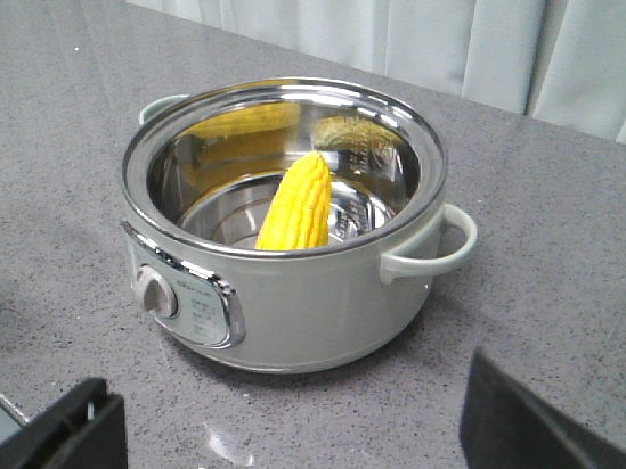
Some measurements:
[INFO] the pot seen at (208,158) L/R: Left.
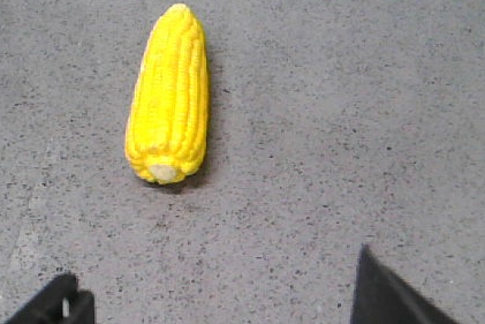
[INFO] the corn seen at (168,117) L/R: Left.
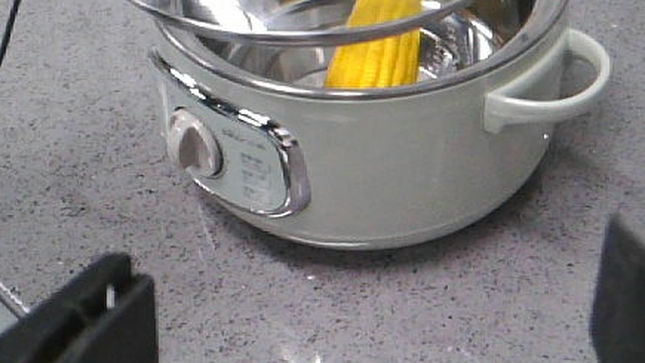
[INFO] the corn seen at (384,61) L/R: Right.
